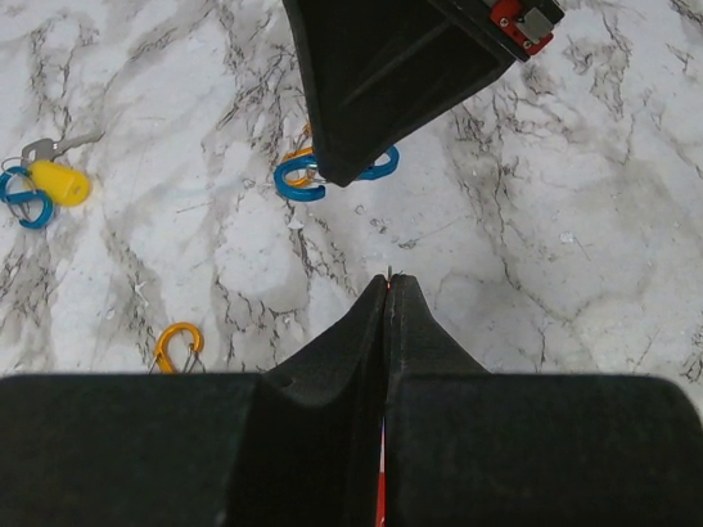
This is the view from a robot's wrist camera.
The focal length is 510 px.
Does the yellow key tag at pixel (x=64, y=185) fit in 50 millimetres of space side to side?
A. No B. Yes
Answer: B.
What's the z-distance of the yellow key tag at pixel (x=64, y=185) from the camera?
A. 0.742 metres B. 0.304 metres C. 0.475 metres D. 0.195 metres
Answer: B.
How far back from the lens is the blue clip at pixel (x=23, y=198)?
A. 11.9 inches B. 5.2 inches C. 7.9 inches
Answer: A.
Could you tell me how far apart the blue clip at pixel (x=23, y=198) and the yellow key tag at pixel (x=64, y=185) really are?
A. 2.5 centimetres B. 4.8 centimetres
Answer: A.
